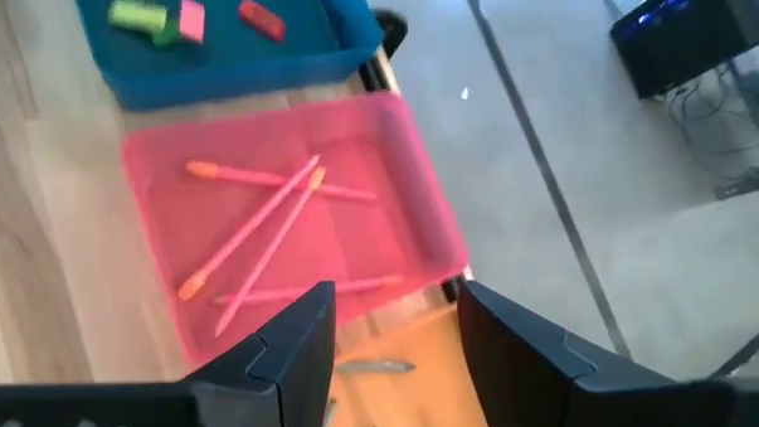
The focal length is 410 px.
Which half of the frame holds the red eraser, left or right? left
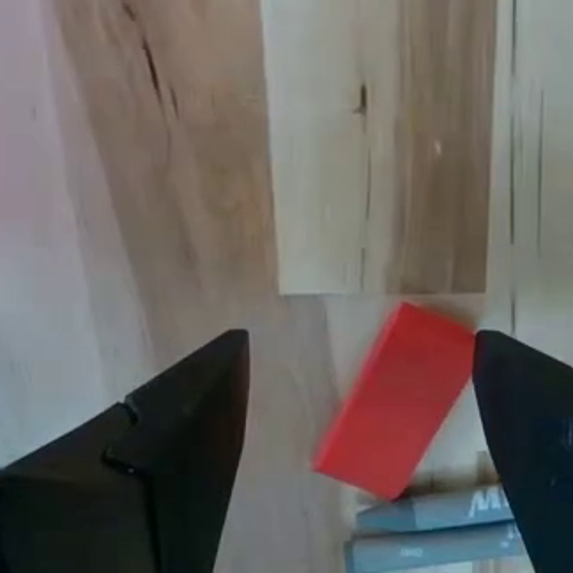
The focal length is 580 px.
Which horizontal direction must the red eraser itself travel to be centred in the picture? left
